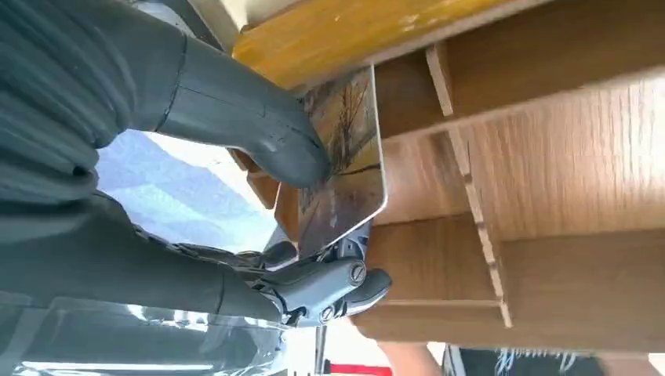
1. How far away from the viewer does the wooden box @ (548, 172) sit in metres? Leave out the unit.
0.180
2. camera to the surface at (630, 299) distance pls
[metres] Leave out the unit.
0.176
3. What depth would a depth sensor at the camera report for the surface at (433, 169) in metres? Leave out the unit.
0.197
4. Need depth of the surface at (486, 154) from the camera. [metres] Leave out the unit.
0.183
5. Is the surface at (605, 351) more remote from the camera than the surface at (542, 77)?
yep
